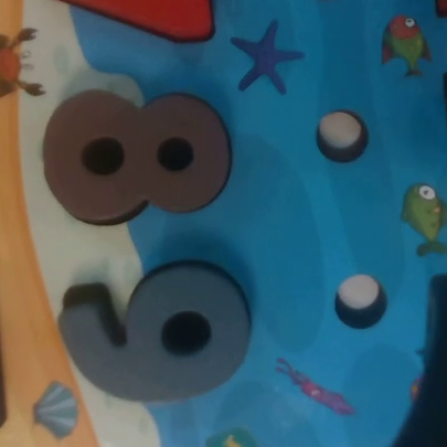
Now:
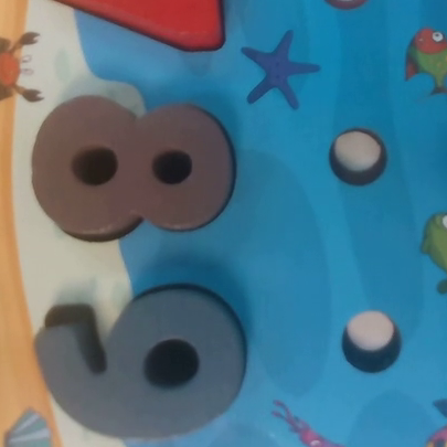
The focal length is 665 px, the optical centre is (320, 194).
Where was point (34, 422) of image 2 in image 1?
[60, 393]
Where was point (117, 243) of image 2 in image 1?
[125, 226]
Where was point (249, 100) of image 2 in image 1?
[241, 88]
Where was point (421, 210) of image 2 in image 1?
[400, 183]
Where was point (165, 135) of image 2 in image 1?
[166, 125]
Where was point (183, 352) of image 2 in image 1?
[196, 322]
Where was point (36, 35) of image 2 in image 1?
[34, 31]
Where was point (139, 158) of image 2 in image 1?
[144, 147]
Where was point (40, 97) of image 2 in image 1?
[42, 91]
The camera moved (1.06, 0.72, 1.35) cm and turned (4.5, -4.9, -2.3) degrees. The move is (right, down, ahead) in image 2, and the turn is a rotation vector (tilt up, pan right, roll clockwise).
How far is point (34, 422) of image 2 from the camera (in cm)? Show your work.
Same point in image 1: (60, 393)
Lens distortion: small
Without the rotation = (60, 393) rotated by (-4.5, 4.9, 2.3) degrees = (109, 435)
Parallax in x = 109 - 34 = 75 px
Pixels from centre = 109 - 320 = -211 px
Depth = (focal length * move right - pixels from centre * move ahead) / parallax = (665 * 1.06 - (-211) * 1.35) / 75 = (704.9 - (-284.85)) / 75 = 989.75 / 75 = 13.2 cm
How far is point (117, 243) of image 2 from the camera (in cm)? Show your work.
Same point in image 1: (125, 226)
Lens distortion: small
Without the rotation = (125, 226) rotated by (-4.5, 4.9, 2.3) degrees = (182, 271)
Parallax in x = 182 - 117 = 65 px
Pixels from centre = 182 - 320 = -138 px
Depth = (focal length * move right - pixels from centre * move ahead) / parallax = (665 * 1.06 - (-138) * 1.35) / 65 = (704.9 - (-186.3)) / 65 = 891.2 / 65 = 13.7 cm
